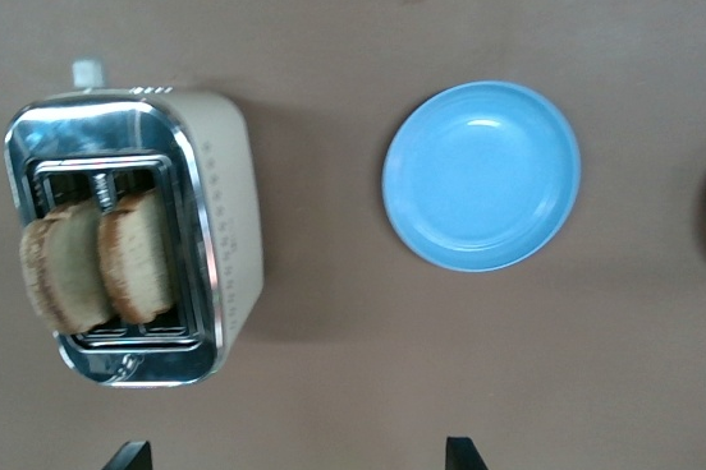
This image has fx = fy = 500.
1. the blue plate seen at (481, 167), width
Width-wise, the blue plate seen at (481, 167) comes in at 19.9 cm.
